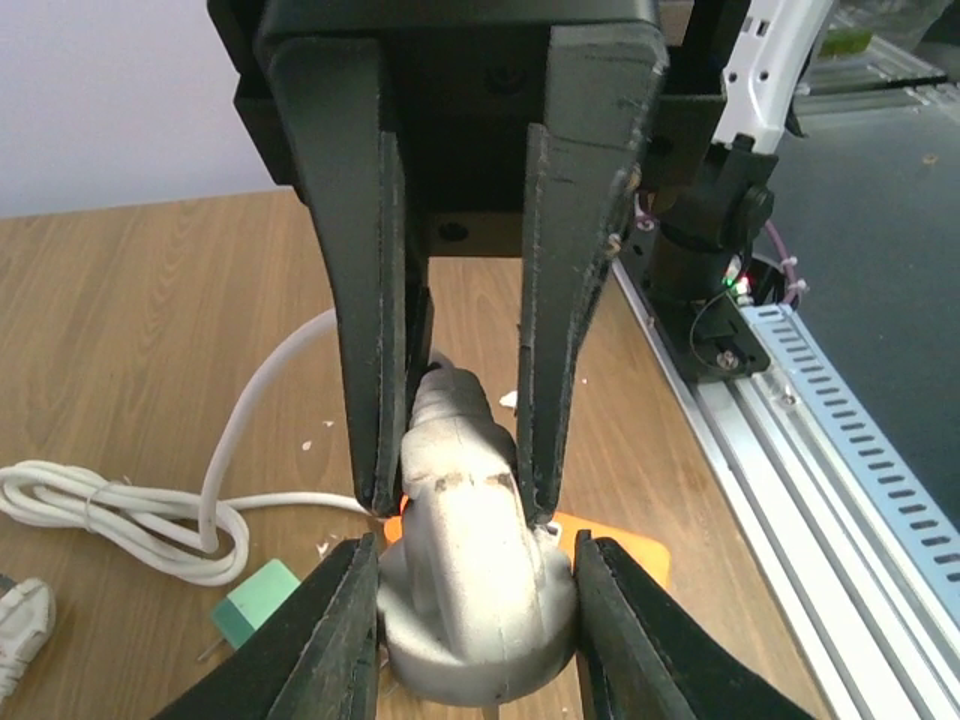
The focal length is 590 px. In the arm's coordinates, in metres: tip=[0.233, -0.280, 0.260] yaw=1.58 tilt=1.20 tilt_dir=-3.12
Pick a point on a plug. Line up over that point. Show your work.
Plug: at (473, 585)
Spot straight below the gripper: (482, 577)
Error right in the image ≈ -0.001 m
Error up in the image ≈ -0.007 m
Image right, in the arm's axes = (cos(yaw), sin(yaw)) = (cos(1.58), sin(1.58)) = (-0.009, 1.000)
Image up, in the arm's axes = (-sin(yaw), cos(yaw)) = (-1.000, -0.009)
Move = error right * image right + error up * image up = -0.001 * (-0.009, 1.000) + (-0.007) * (-1.000, -0.009) = (0.007, -0.001) m
New position = tip + move = (0.233, -0.280) + (0.007, -0.001) = (0.240, -0.281) m
Length of the move = sqrt(0.007^2 + (-0.001)^2) = 0.007 m
Lined up before moving (within 0.02 m)? 0.007 < 0.02, so yes
